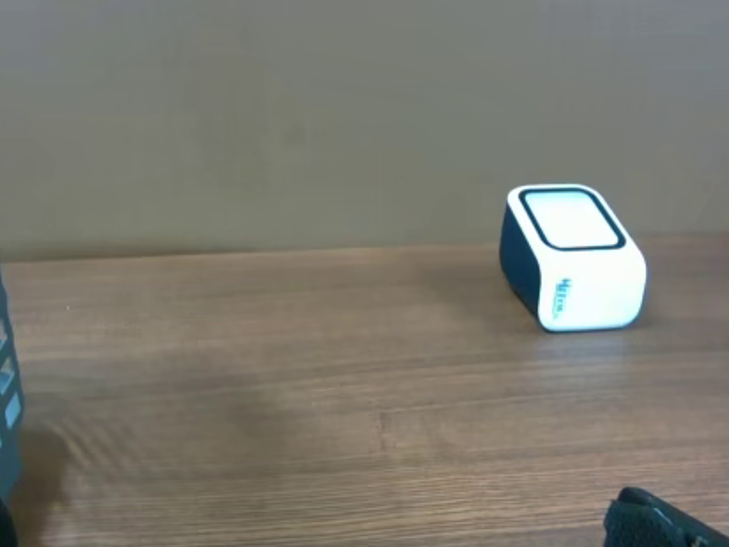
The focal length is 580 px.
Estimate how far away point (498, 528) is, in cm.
30.3
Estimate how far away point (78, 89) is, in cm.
54.0
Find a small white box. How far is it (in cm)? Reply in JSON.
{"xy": [572, 262], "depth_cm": 45.0}
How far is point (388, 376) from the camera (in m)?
0.424
